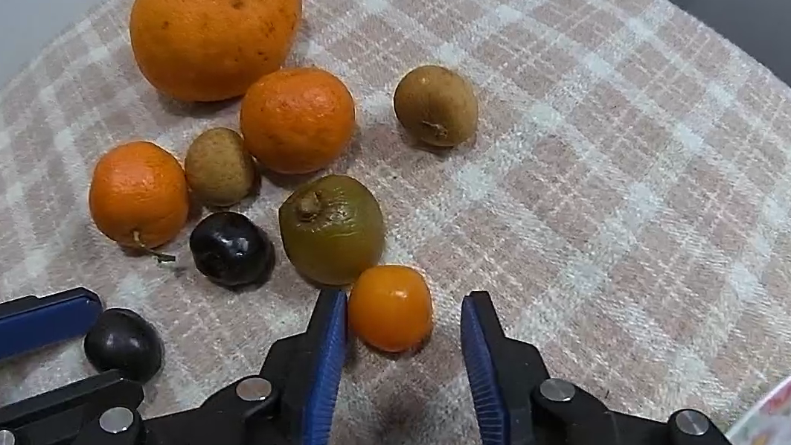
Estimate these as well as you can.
required jaw opening for the small orange fruit located at (x=294, y=114) - 3.8 cm
depth to the small orange fruit located at (x=294, y=114) - 13.9 cm
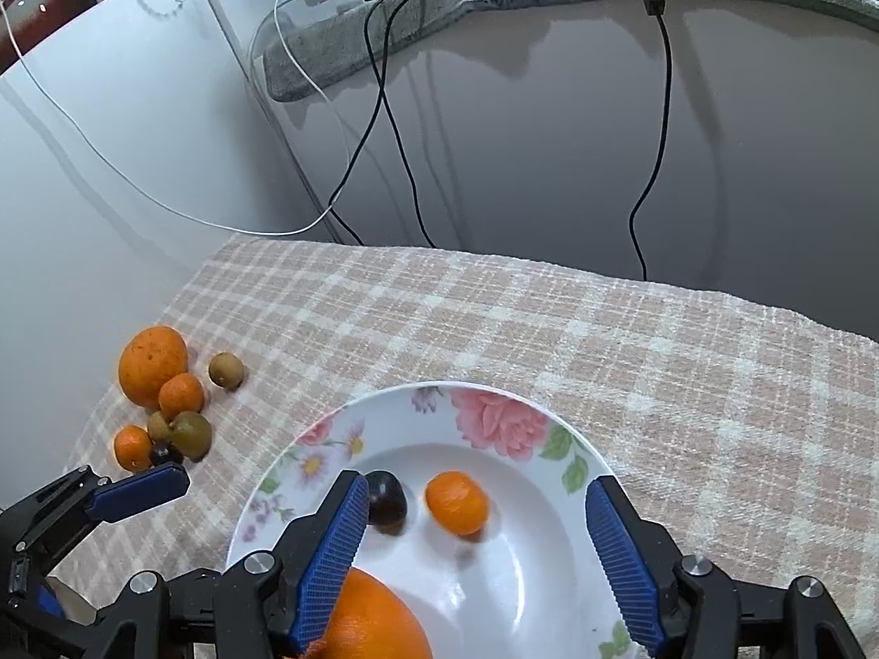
depth to the small orange fruit located at (x=457, y=501) - 16.3 cm
